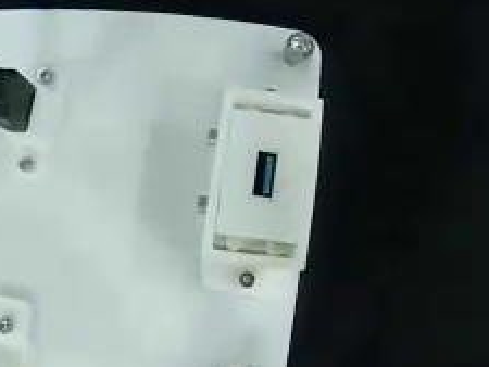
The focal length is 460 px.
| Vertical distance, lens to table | 14.9 cm. |
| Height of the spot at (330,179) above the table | 0.0 cm. |
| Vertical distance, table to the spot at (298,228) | 2.7 cm. |
